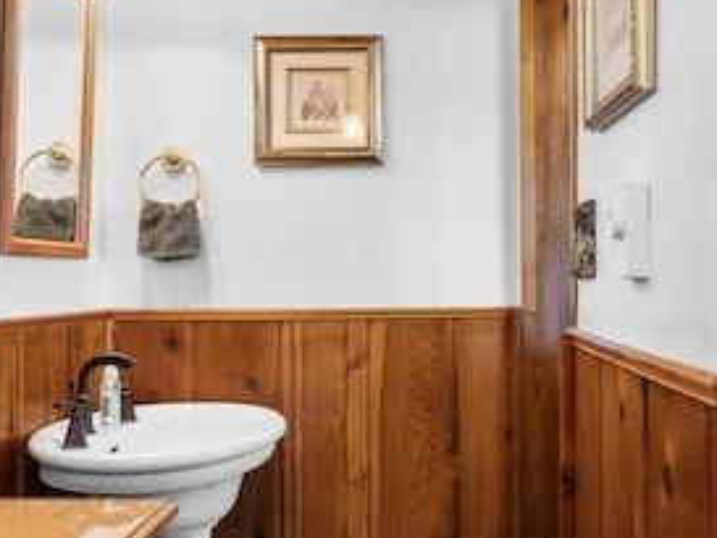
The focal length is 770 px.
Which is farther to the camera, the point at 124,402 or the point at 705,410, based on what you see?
the point at 124,402

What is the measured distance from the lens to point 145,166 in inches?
88.6

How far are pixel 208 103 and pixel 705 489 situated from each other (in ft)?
5.92

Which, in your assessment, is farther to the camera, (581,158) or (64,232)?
(64,232)

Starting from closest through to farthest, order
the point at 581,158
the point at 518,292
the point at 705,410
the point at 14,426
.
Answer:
the point at 705,410, the point at 581,158, the point at 14,426, the point at 518,292

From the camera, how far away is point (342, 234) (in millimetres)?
2216

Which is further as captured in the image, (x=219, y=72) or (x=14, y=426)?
(x=219, y=72)

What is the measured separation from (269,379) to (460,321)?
56 centimetres

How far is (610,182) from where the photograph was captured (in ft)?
3.94

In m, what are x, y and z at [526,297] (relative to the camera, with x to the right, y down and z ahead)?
(0.46, 0.08, 2.05)

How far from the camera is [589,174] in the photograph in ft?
4.41

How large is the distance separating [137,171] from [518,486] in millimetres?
1390

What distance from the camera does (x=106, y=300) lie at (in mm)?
2233

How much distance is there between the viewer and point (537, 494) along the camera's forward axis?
2.05 meters

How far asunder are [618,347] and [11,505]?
1.03 meters

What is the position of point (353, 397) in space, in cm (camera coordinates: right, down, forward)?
(-1, 36, 216)

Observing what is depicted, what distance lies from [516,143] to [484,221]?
0.24 metres

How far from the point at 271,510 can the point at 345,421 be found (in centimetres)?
32

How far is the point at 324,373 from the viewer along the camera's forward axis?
218cm

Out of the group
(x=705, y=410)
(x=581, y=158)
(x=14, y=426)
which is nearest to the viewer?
(x=705, y=410)

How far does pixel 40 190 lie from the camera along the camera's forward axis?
1.88m

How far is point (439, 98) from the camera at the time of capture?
220cm

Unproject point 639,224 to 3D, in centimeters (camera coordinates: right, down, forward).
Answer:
(38, -6, 101)
